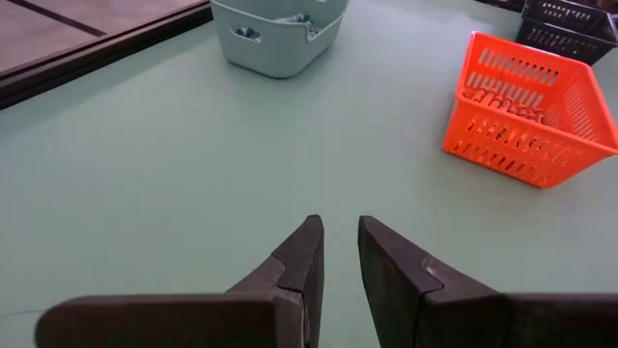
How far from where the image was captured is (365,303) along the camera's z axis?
0.19 m

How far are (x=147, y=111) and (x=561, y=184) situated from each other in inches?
14.79

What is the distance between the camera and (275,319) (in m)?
0.04

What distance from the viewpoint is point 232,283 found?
187 millimetres

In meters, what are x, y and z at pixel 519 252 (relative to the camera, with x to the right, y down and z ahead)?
(0.148, 0.054, 0.221)

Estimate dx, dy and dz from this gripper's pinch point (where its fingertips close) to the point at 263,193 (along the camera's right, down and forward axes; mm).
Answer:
(-46, -7, 124)

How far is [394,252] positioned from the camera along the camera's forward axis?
0.08 meters

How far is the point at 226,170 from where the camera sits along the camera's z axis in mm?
243

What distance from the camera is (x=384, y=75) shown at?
14.15 inches

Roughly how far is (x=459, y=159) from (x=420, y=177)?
0.05 metres

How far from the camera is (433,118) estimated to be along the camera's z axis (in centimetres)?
31.4

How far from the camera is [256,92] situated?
0.31 meters

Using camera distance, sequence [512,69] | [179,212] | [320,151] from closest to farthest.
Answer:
1. [179,212]
2. [320,151]
3. [512,69]

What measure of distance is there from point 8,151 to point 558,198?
1.448 ft

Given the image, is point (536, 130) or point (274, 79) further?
point (274, 79)

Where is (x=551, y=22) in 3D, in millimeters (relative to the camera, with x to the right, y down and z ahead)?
(384, -247, 495)

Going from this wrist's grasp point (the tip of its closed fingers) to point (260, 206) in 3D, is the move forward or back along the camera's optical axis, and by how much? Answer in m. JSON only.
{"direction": "forward", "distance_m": 0.116}

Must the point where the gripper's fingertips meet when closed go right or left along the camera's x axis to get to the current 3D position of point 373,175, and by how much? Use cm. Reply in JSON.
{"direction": "right", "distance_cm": 4.0}

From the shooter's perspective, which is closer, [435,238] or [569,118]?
[435,238]

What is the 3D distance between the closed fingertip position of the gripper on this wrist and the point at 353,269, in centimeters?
10.0

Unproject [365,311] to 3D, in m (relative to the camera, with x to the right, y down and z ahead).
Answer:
(0.032, 0.079, 0.184)

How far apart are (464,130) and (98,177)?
0.28 meters

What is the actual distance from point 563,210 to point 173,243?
0.989 ft

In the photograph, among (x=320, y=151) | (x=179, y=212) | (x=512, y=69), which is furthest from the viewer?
(x=512, y=69)

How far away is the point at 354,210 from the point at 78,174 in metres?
0.21

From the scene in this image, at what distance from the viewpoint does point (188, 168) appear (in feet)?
0.79

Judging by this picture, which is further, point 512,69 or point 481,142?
point 512,69
